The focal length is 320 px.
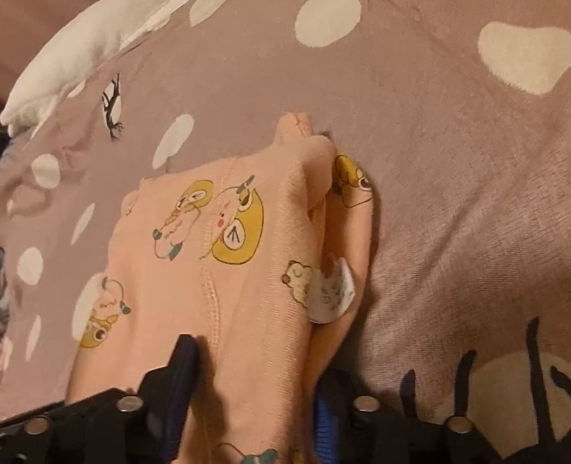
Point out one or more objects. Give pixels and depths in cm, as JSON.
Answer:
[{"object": "white goose plush", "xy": [144, 14], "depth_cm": 46.6}]

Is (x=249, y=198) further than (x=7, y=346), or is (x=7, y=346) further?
(x=7, y=346)

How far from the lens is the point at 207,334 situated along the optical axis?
0.370ft

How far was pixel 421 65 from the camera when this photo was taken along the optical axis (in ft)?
0.515

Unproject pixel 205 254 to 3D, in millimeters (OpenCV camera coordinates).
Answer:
(-33, 9, 131)

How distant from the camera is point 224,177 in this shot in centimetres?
15.7

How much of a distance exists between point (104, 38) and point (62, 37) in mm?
116

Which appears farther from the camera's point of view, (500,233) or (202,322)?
(202,322)

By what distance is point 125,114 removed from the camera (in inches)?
14.76

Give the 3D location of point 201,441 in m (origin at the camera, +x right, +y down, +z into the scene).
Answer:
(-0.027, 0.070, 0.089)

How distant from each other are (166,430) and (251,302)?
5.1 cm

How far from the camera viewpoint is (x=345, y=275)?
10.9cm

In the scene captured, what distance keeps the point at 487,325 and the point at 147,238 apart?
6.57 inches

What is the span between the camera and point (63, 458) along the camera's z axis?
0.164ft

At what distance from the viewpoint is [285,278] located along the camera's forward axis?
0.331 feet

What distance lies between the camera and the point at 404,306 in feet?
0.332

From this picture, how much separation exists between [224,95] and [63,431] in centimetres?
28.9

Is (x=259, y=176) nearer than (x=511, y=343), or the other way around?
(x=511, y=343)
